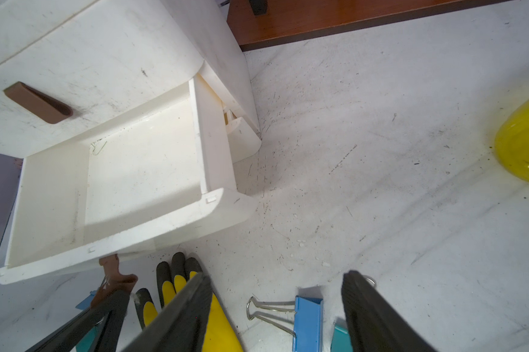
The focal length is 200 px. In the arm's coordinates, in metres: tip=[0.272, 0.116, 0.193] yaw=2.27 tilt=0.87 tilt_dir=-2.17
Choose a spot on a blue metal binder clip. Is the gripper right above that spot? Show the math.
Blue metal binder clip: at (306, 332)
Going straight down, the gripper lands at: (319, 262)
Gap right in the picture ≈ -0.016 m
Gap up in the picture ≈ -0.066 m
Picture right, in the arm's axes = (cos(yaw), sin(yaw)) = (cos(2.27), sin(2.27)) = (-0.644, 0.765)
Picture up, in the arm's axes = (-sin(yaw), cos(yaw)) = (-0.765, -0.644)
Move = gap right × picture right + gap up × picture up = -0.016 × (-0.644, 0.765) + (-0.066) × (-0.765, -0.644) = (0.061, 0.030) m
Goal = tip + move = (0.272, 0.116) + (0.061, 0.030) = (0.333, 0.146) m
Length of the move = √(0.061² + 0.030²) = 0.068 m
Lined up (within 0.02 m)? 0.068 ≥ 0.02, so no
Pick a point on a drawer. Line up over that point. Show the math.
Drawer: at (130, 189)
Going straight down, the gripper lands at: (319, 262)
Gap right in the picture ≈ -0.233 m
Gap up in the picture ≈ 0.082 m
Picture right, in the arm's axes = (cos(yaw), sin(yaw)) = (cos(2.27), sin(2.27)) = (-0.644, 0.765)
Picture up, in the arm's axes = (-sin(yaw), cos(yaw)) = (-0.765, -0.644)
Move = gap right × picture right + gap up × picture up = -0.233 × (-0.644, 0.765) + 0.082 × (-0.765, -0.644) = (0.087, -0.231) m
Goal = tip + move = (0.272, 0.116) + (0.087, -0.231) = (0.359, -0.115) m
Length of the move = √(0.087² + (-0.231)²) = 0.247 m
Lined up before moving (within 0.02 m)? 0.247 ≥ 0.02, so no
